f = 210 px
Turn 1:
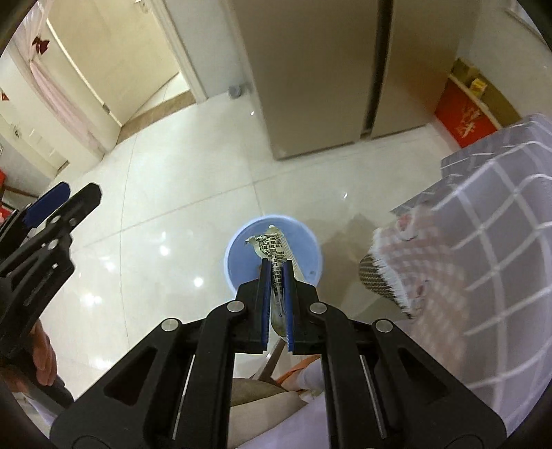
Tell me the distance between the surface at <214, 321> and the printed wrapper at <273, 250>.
7.1 centimetres
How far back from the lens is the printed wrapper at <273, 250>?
13.5 centimetres
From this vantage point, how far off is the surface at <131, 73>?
118.8 centimetres
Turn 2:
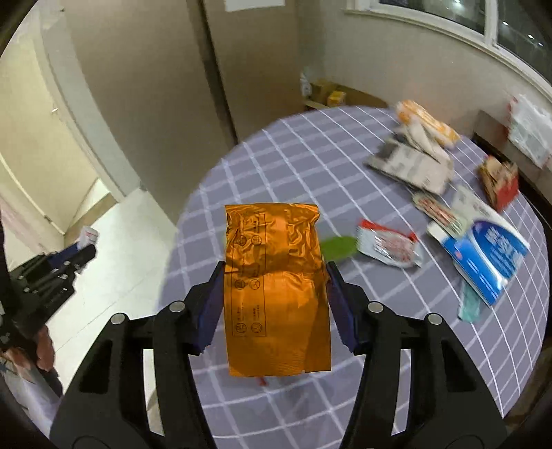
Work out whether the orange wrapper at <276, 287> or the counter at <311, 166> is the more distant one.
the counter
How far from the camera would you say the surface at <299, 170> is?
26.3 centimetres
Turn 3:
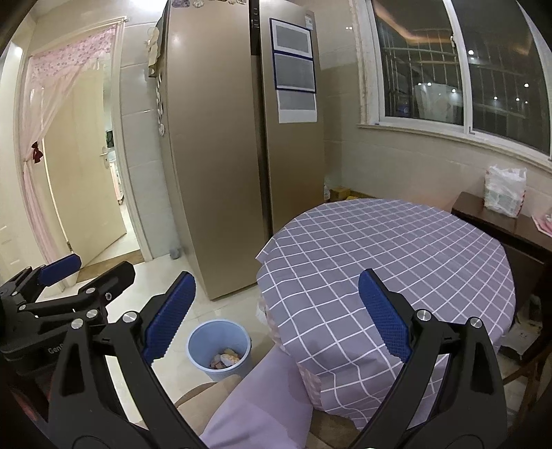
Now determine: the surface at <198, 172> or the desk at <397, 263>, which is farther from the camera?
the surface at <198, 172>
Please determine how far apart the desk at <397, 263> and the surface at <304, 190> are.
98.5 centimetres
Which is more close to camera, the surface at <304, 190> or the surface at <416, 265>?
the surface at <416, 265>
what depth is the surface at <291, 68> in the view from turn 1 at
52.3 centimetres
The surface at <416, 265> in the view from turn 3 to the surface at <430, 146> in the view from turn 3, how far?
110.7 centimetres
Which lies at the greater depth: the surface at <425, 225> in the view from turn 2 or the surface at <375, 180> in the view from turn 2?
the surface at <375, 180> in the view from turn 2
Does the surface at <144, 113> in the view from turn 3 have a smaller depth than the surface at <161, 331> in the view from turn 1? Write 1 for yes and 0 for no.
0
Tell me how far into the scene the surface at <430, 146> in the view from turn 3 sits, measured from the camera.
102.8 centimetres
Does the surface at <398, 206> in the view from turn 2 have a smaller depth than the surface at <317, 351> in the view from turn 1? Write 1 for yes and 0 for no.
0
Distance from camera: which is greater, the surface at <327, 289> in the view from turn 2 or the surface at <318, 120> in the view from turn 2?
the surface at <318, 120> in the view from turn 2
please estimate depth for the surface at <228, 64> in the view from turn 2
66.6 centimetres
